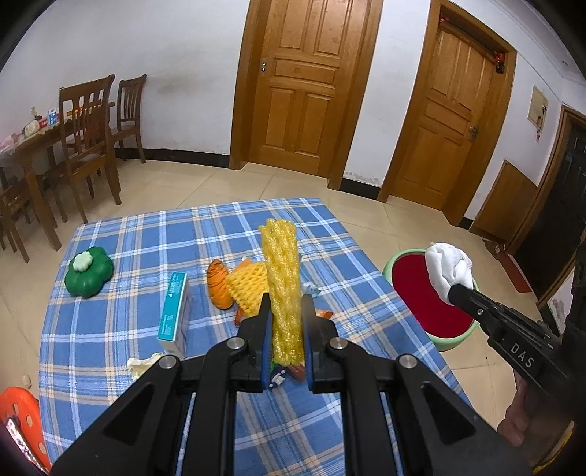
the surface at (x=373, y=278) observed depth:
0.348 m
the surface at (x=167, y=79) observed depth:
1.360 m
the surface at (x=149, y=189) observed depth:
1.477 m
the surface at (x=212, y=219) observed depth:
0.403 m
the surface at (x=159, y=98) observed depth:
1.478 m
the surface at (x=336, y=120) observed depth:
1.664 m
